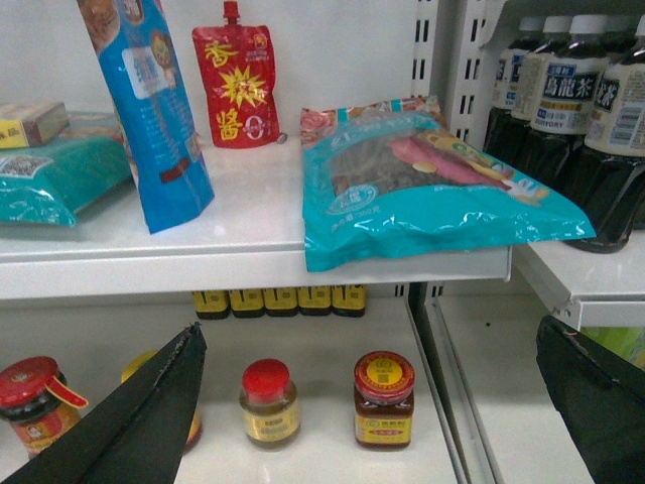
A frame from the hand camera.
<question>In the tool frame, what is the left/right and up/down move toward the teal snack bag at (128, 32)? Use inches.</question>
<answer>left 6.0 in, then up 2.3 in</answer>
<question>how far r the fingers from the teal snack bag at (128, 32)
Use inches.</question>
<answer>approximately 12.0 in</answer>
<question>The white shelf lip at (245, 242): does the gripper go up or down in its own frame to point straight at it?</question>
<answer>down</answer>
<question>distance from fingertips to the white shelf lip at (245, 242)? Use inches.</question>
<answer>approximately 9.4 in</answer>
